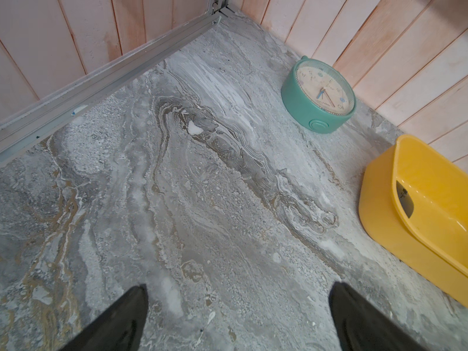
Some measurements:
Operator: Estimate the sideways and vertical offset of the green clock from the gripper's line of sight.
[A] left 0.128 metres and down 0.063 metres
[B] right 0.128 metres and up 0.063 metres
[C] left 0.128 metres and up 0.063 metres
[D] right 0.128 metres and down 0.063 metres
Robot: [B]
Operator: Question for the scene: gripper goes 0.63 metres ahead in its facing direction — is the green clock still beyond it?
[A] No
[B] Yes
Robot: [A]
